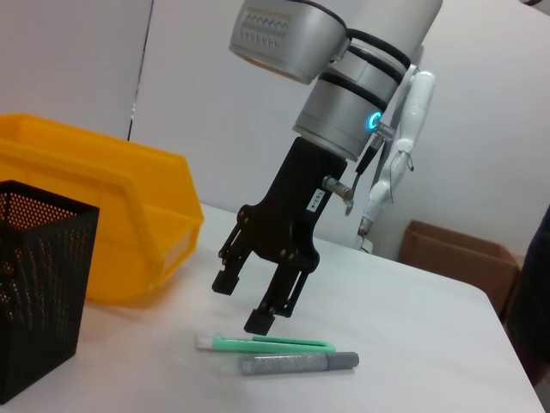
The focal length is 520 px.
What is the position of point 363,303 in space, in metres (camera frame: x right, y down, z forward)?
(0.107, 0.107, 0.595)

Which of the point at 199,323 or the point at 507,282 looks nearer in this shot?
the point at 199,323

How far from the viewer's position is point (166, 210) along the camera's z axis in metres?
0.548

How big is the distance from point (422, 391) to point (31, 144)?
1.465 ft

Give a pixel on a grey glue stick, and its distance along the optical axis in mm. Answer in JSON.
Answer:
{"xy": [288, 364], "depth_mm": 412}

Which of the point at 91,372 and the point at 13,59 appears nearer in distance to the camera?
the point at 91,372

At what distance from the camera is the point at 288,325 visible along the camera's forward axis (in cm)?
49.7

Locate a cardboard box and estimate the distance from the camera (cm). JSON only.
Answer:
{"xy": [455, 259], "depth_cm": 236.9}

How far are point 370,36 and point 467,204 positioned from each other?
2.506 meters

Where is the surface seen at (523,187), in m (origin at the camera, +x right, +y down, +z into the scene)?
(1.252, -0.108, 2.602)

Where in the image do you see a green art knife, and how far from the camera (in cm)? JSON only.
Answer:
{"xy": [267, 343], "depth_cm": 43.6}

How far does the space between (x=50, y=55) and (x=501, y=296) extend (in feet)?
7.407

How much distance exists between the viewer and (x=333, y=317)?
0.539 meters

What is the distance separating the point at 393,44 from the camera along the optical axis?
1.128ft

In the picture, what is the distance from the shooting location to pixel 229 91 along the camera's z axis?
810 millimetres

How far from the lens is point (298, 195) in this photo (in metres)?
0.367

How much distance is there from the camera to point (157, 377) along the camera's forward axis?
1.215 ft

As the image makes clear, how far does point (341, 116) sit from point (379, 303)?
12.58 inches

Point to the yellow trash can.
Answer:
(104, 216)

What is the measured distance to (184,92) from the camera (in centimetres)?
82.3

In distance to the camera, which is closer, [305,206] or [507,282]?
[305,206]
